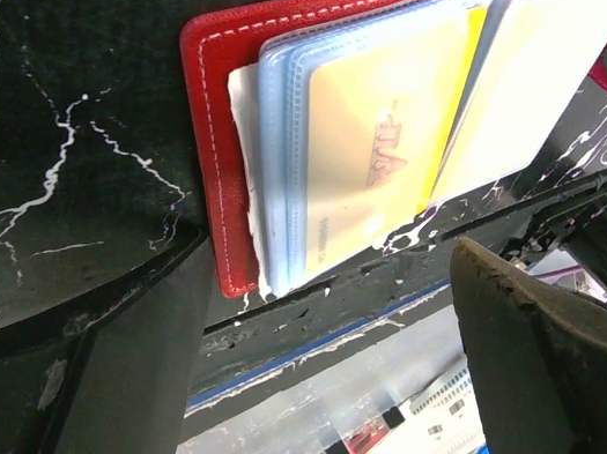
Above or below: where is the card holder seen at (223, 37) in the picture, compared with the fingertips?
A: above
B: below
A: above
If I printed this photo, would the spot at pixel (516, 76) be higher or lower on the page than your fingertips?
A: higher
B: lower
A: higher
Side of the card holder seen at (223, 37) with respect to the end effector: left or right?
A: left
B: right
A: left
